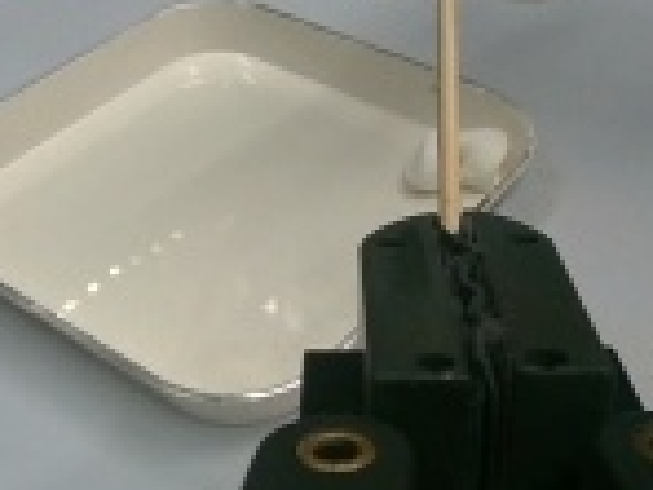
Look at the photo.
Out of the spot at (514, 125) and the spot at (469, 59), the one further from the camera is the spot at (469, 59).
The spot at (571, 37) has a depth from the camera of 370 mm.
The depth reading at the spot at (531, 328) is 83 mm.
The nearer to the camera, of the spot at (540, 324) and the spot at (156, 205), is the spot at (540, 324).
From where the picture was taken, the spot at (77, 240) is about 287 mm away.
